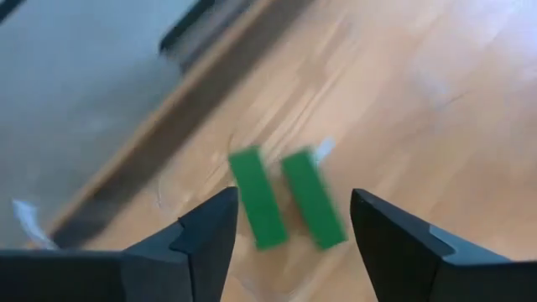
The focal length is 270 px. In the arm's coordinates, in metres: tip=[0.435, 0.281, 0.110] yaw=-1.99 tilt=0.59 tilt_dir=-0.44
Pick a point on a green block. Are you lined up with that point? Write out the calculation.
Green block: pixel (269, 230)
Going straight down, the gripper lands at: (282, 210)
Offset right in the picture ~ -0.010 m
Offset up in the picture ~ -0.015 m
Picture right, in the arm's axes = (cos(yaw), sin(yaw)) = (cos(-1.99), sin(-1.99)) = (-0.407, -0.913)
Picture up, in the arm's axes = (-sin(yaw), cos(yaw)) = (0.913, -0.407)
Move = offset right * picture right + offset up * picture up = -0.010 * (-0.407, -0.913) + (-0.015) * (0.913, -0.407) = (-0.010, 0.015) m
Target = tip + move = (0.435, 0.281) + (-0.010, 0.015) = (0.425, 0.296) m
Length of the move = sqrt((-0.010)**2 + 0.015**2) = 0.018 m
Lined up (within 0.02 m)? 0.018 < 0.02, so yes
